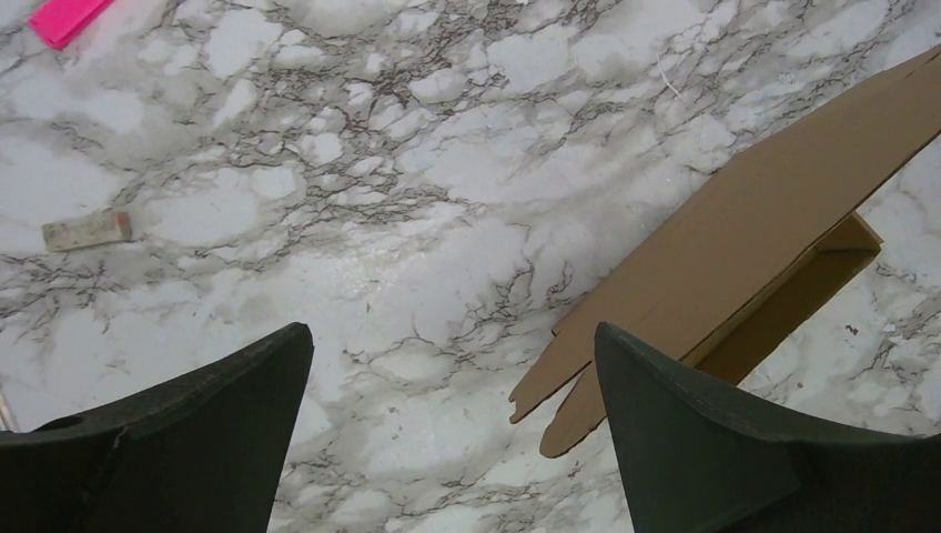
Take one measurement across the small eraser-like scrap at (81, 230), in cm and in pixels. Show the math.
Physical span ≈ 5.8 cm
Endpoints: (44, 237), (129, 223)
Span in the image = √((129 - 44)² + (237 - 223)²) = 86 px
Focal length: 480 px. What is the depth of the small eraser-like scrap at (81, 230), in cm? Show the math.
Depth = focal length × physical span / span in the image = 480 × 5.8 / 86 = 32.4 cm
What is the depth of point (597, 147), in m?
0.336
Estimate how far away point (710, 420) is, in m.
0.078
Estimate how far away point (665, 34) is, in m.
0.333
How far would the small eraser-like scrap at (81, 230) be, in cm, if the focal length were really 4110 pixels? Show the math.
Depth = focal length × physical span / span in the image = 4110 × 5.8 / 86 = 277.2 cm
